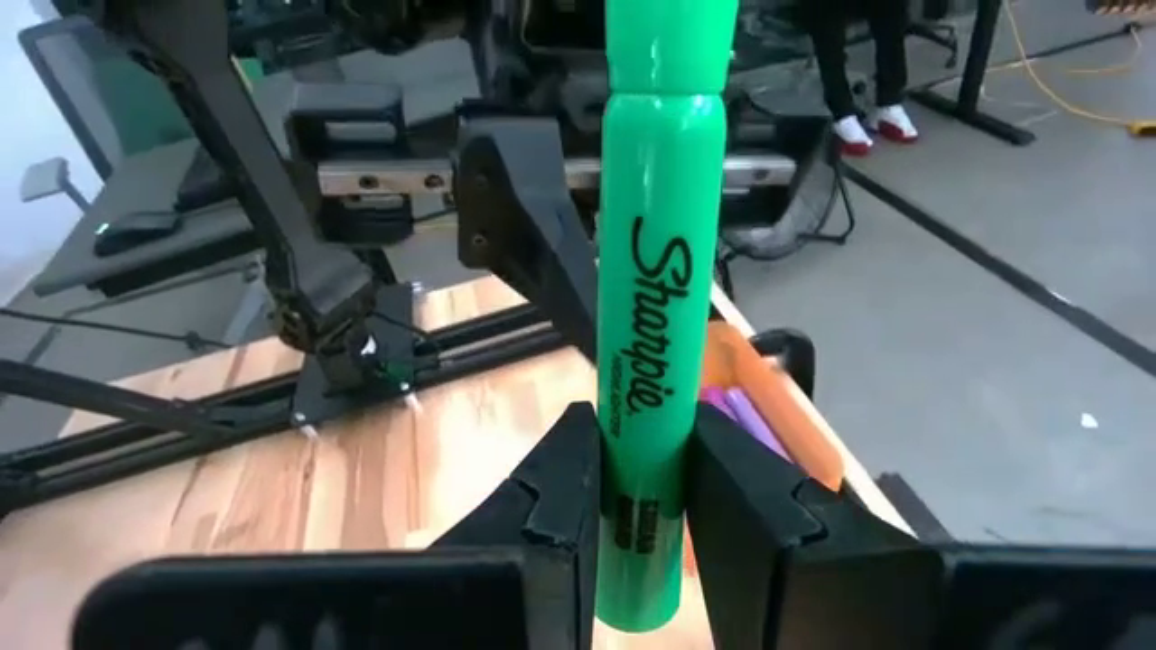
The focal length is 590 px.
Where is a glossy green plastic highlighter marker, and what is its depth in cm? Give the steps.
Position in the image: (654, 369)
Edge pixels: (596, 313), (709, 316)
Size in pixels = √((709 - 596)² + (316 - 313)²) = 113 px
Physical size ≈ 1.6 cm
Distance from the camera = focal length · physical size / size in pixels = 590 · 1.6 / 113 = 8.4 cm
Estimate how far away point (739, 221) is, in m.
0.24
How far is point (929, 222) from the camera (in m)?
2.11
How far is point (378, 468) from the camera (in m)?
0.54
